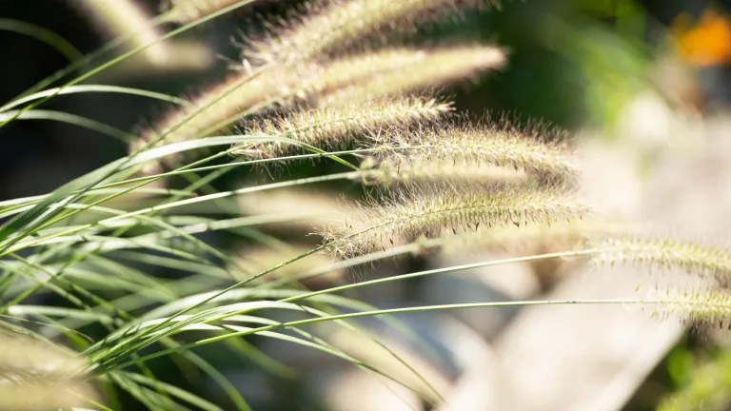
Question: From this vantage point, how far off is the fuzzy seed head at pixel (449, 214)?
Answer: About 43.4 cm.

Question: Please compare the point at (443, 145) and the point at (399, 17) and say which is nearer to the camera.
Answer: The point at (443, 145).

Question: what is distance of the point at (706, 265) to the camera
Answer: About 45.1 cm.

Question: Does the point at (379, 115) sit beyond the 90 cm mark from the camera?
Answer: No.

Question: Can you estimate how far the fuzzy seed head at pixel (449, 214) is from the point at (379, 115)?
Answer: About 4.8 cm.

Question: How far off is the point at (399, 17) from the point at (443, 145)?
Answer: About 9.5 cm.

